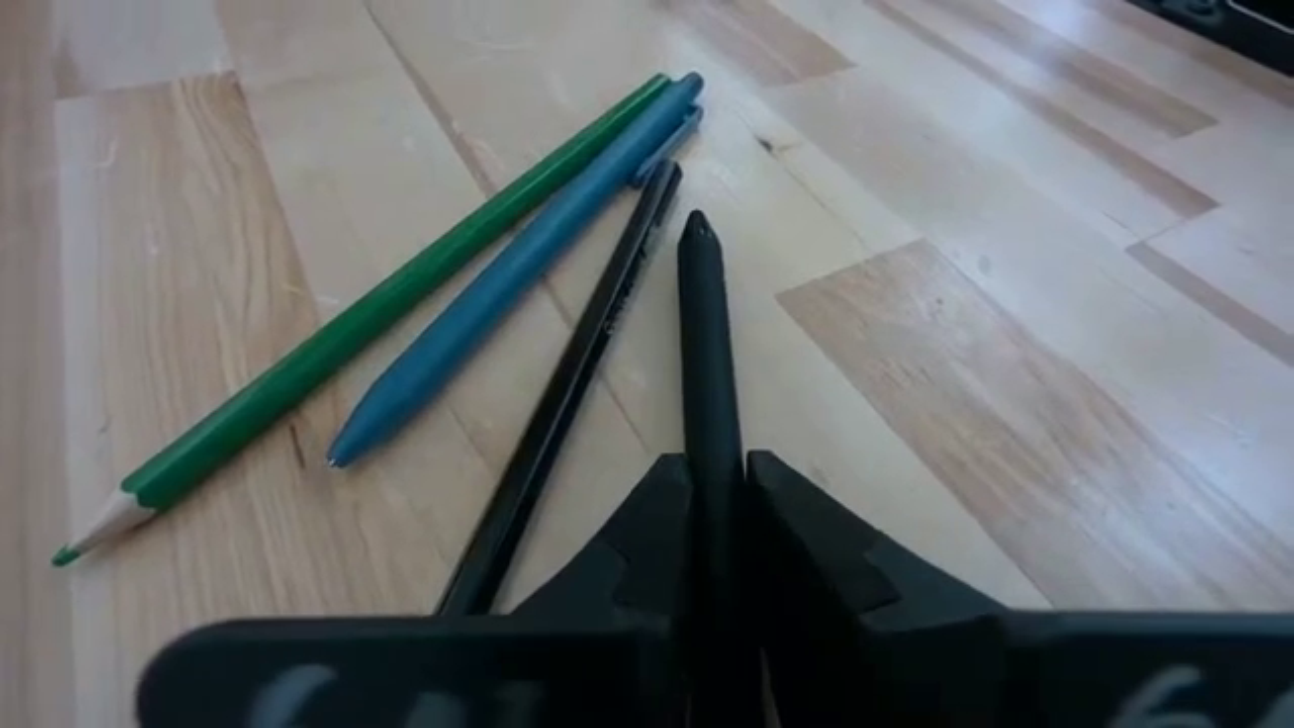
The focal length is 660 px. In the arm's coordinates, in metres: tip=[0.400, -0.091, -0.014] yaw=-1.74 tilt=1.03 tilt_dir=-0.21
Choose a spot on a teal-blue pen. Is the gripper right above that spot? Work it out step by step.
Teal-blue pen: at (508, 304)
Where the gripper would land: (713, 485)
Offset right in the picture ≈ -0.037 m
Offset up in the picture ≈ 0.035 m
Picture right, in the arm's axes = (cos(yaw), sin(yaw)) = (cos(-1.74), sin(-1.74)) = (-0.168, -0.986)
Picture up, in the arm's axes = (-sin(yaw), cos(yaw)) = (0.986, -0.168)
Move = offset right · picture right + offset up · picture up = -0.037 · (-0.168, -0.986) + 0.035 · (0.986, -0.168) = (0.041, 0.031) m
Target = tip + move = (0.400, -0.091) + (0.041, 0.031) = (0.441, -0.060) m
Distance to move = √(0.041² + 0.031²) = 0.051 m
Lined up (within 0.02 m)? 0.051 ≥ 0.02, so no
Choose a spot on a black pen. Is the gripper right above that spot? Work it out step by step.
Black pen: at (702, 413)
Where the gripper would land: (713, 485)
Offset right in the picture ≈ -0.002 m
Offset up in the picture ≈ 0.009 m
Picture right, in the arm's axes = (cos(yaw), sin(yaw)) = (cos(-1.74), sin(-1.74)) = (-0.168, -0.986)
Picture up, in the arm's axes = (-sin(yaw), cos(yaw)) = (0.986, -0.168)
Move = offset right · picture right + offset up · picture up = -0.002 · (-0.168, -0.986) + 0.009 · (0.986, -0.168) = (0.009, 0.000) m
Target = tip + move = (0.400, -0.091) + (0.009, 0.000) = (0.409, -0.091) m
Distance to move = √(0.009² + 0.000²) = 0.009 m
Lined up (within 0.02 m)? 0.009 < 0.02, so yes
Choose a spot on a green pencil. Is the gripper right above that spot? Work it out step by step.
Green pencil: at (371, 308)
Where the gripper would land: (713, 485)
Offset right in the picture ≈ -0.062 m
Offset up in the picture ≈ 0.029 m
Picture right, in the arm's axes = (cos(yaw), sin(yaw)) = (cos(-1.74), sin(-1.74)) = (-0.168, -0.986)
Picture up, in the arm's axes = (-sin(yaw), cos(yaw)) = (0.986, -0.168)
Move = offset right · picture right + offset up · picture up = -0.062 · (-0.168, -0.986) + 0.029 · (0.986, -0.168) = (0.039, 0.056) m
Target = tip + move = (0.400, -0.091) + (0.039, 0.056) = (0.439, -0.035) m
Distance to move = √(0.039² + 0.056²) = 0.068 m
Lined up (within 0.02 m)? 0.068 ≥ 0.02, so no
